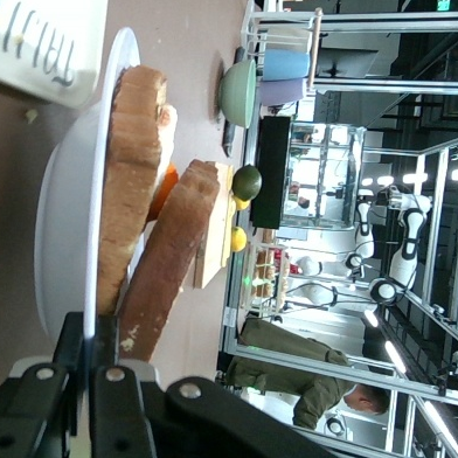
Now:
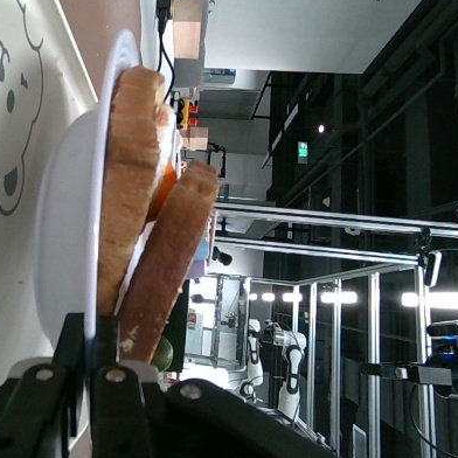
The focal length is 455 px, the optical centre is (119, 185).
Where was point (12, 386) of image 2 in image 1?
on the gripper
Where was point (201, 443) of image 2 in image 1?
on the gripper
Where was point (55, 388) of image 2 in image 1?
on the gripper
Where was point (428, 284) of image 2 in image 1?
out of view
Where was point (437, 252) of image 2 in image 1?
out of view
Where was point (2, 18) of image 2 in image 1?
out of view
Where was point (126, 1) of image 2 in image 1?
out of view
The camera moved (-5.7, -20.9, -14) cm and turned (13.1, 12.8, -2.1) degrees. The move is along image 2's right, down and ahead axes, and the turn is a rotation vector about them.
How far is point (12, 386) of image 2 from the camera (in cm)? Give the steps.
In image 1: it moves with the camera, so can't triangulate
Estimated depth ≈ 12.1 cm
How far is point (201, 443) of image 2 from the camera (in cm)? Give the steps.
In image 1: it moves with the camera, so can't triangulate
Estimated depth ≈ 10.4 cm
